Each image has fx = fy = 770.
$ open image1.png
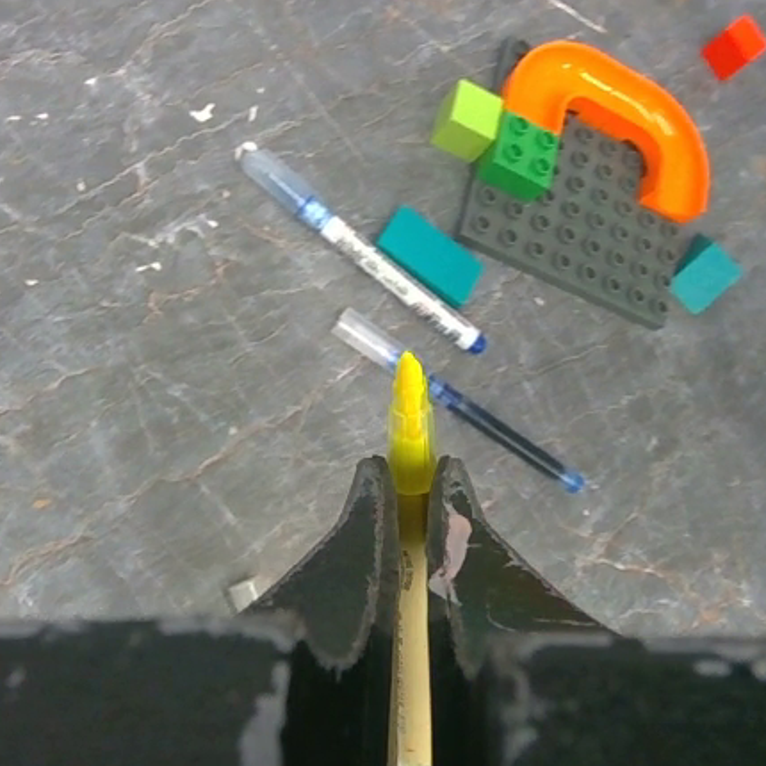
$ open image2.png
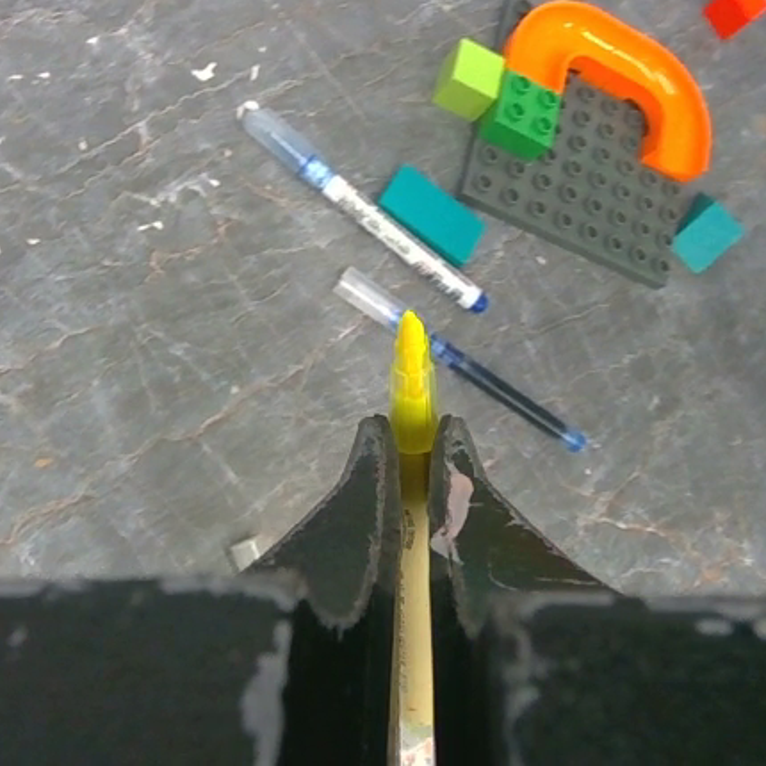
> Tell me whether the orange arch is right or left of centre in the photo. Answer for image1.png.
right
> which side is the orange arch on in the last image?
right
